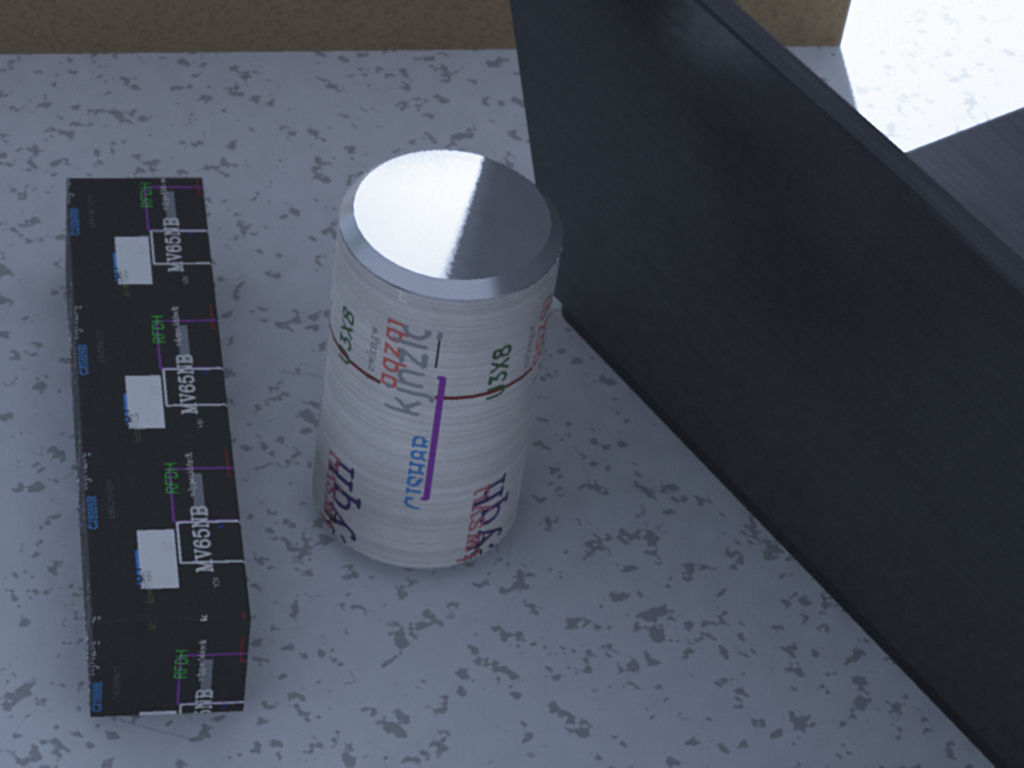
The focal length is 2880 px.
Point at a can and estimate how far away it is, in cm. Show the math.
Position in the image: (433, 356)
Endpoints: (394, 565), (463, 152)
Apparent size = sqrt((463 - 394)**2 + (565 - 152)**2) = 419 px
Real size ~ 13.3 cm
Distance from the camera = focal length * real size / apparent size = 2880 * 13.3 / 419 = 91.4 cm
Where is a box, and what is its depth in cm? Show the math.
Position in the image: (153, 452)
Endpoints: (75, 449), (230, 440)
Apparent size = sqrt((230 - 75)**2 + (449 - 440)**2) = 155 px
Real size ~ 4.7 cm
Distance from the camera = focal length * real size / apparent size = 2880 * 4.7 / 155 = 87.3 cm
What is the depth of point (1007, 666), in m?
0.824
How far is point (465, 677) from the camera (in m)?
0.874
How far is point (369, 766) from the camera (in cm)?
84.5
